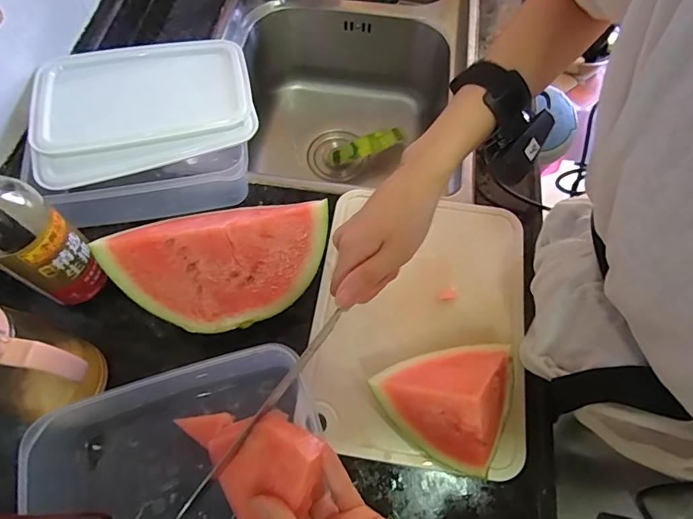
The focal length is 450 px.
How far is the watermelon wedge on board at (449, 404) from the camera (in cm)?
40.1
